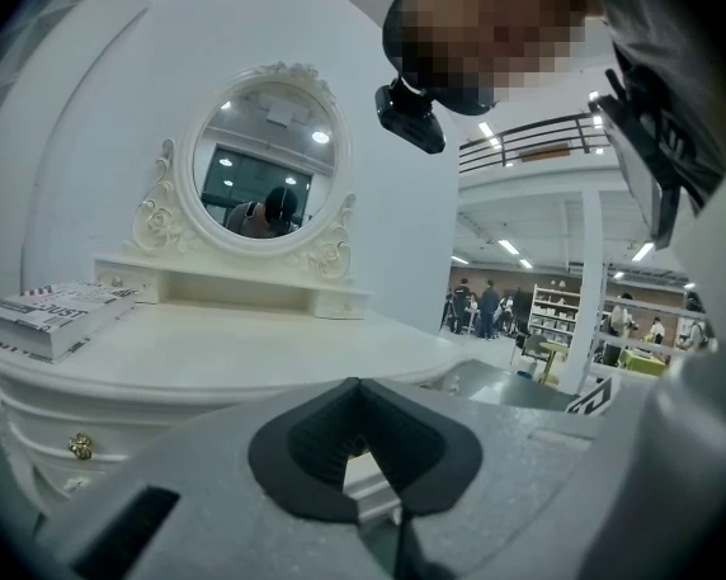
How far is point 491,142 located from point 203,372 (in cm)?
440.5

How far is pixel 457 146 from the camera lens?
1021mm

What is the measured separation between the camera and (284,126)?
492 mm

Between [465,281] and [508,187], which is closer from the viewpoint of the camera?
[508,187]

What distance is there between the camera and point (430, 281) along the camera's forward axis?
0.968 meters

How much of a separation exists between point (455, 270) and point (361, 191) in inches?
204.76

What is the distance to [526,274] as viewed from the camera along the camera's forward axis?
4.742m

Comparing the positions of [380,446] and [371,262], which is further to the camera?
[371,262]

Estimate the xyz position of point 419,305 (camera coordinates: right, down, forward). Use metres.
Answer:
(0.281, 0.076, 0.933)

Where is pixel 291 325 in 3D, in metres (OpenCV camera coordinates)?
(-0.158, 0.079, 0.405)

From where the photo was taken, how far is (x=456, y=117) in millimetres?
3484

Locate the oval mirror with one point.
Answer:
[270,154]

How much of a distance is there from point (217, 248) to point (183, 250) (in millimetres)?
95

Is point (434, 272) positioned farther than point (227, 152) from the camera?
Yes

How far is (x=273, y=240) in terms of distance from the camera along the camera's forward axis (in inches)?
20.02

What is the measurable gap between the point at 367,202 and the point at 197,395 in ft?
2.343

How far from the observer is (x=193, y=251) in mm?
396

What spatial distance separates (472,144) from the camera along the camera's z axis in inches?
108.34
